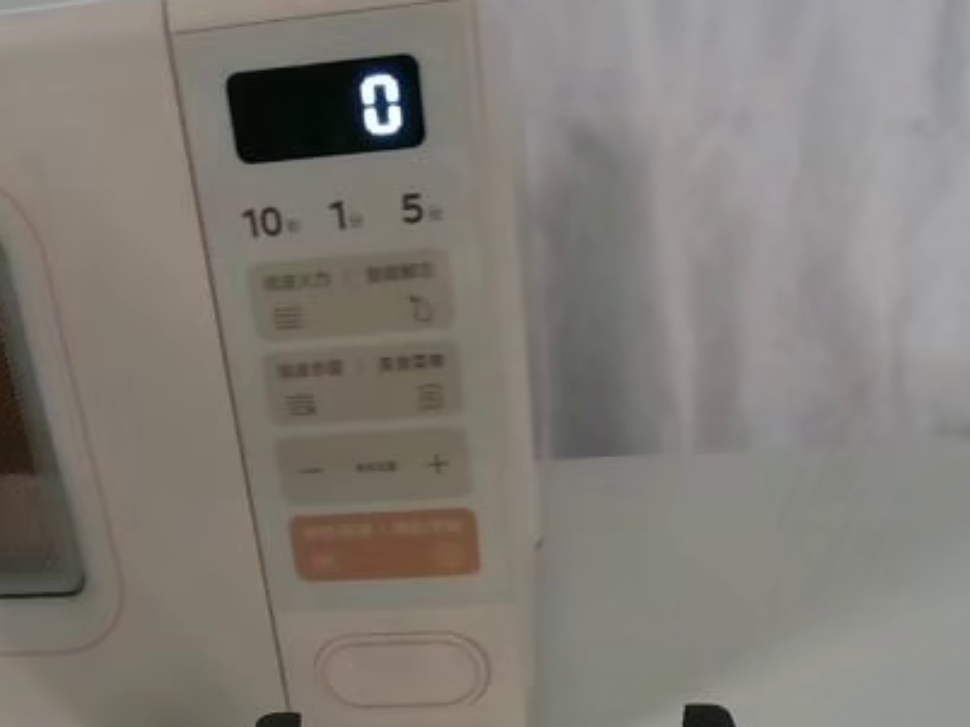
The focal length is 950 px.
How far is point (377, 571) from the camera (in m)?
0.300
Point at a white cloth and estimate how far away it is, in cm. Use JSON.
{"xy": [874, 160], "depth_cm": 58.6}
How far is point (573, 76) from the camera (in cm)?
59.4
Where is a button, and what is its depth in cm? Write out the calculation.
Location: (387, 670)
Edge pixels: (317, 670), (488, 670)
Size in the image = 488 - 317 = 171 px
True size ≈ 5.7 cm
Distance from the camera = focal length × true size / size in the image = 950 × 5.7 / 171 = 31.7 cm
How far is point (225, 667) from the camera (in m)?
0.320
